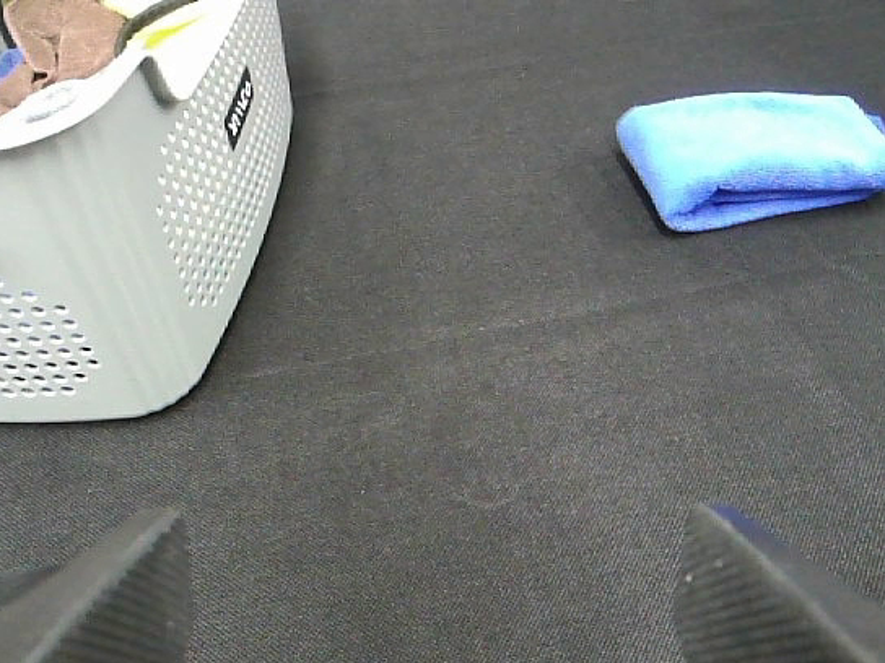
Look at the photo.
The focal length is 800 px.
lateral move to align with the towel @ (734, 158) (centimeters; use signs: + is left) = -19
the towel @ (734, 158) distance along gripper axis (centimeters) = 39
